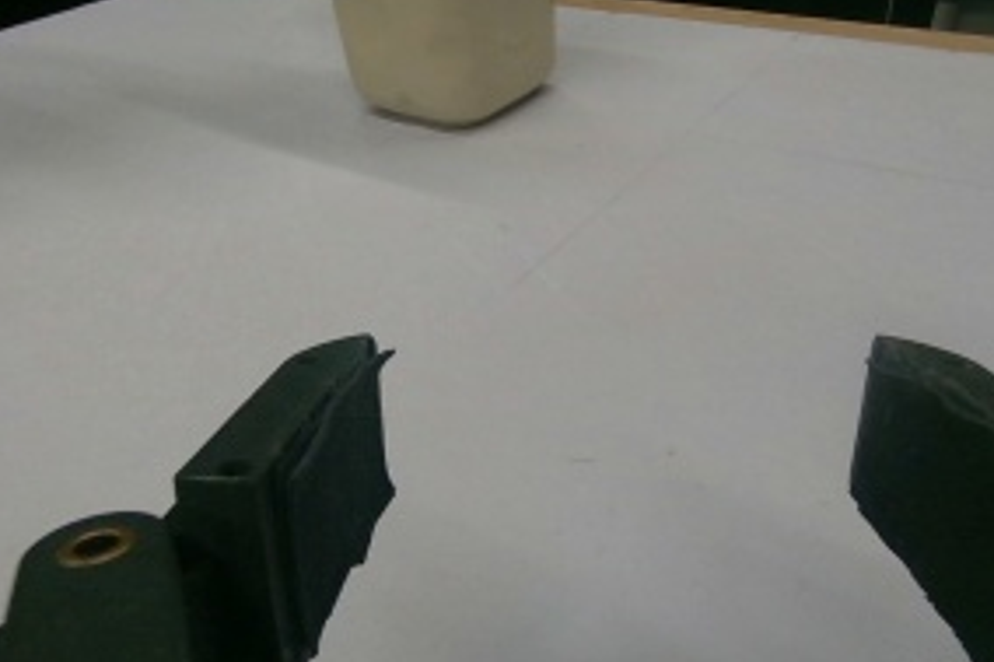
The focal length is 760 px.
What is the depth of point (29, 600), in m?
0.061
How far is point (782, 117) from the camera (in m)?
0.329
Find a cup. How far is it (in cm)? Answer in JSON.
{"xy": [442, 29], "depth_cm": 30.8}
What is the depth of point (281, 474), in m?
0.072
